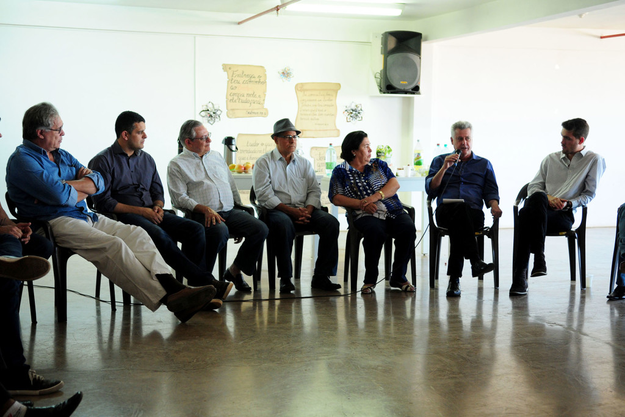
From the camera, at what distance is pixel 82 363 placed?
2699mm

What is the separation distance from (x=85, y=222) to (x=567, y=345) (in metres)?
2.60

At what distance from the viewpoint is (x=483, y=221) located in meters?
4.38

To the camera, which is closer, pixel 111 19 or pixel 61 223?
pixel 61 223

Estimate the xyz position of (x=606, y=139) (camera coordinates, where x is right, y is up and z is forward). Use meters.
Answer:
(3.78, 0.89, 7.92)

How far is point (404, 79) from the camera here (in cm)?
686

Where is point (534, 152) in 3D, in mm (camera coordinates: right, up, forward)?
(2799, 701, 7777)

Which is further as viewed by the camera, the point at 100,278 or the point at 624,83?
the point at 624,83

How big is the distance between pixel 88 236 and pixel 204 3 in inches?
147

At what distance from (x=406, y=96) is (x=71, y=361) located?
17.4 ft

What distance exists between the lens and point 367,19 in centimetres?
708

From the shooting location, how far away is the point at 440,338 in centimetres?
312

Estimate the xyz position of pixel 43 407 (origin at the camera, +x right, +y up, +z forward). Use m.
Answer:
(-0.91, -0.67, 2.09)

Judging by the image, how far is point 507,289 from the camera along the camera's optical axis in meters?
4.28

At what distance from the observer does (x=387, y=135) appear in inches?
291

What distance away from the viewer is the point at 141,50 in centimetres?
654

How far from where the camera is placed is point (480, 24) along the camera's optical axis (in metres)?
6.30

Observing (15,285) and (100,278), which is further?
(100,278)

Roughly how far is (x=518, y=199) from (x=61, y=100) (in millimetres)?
4633

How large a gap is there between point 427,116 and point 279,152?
3.34 meters

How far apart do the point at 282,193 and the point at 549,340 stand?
6.81 feet

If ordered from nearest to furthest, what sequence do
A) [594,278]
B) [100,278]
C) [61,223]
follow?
1. [61,223]
2. [100,278]
3. [594,278]

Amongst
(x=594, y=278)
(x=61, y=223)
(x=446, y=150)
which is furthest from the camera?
(x=446, y=150)
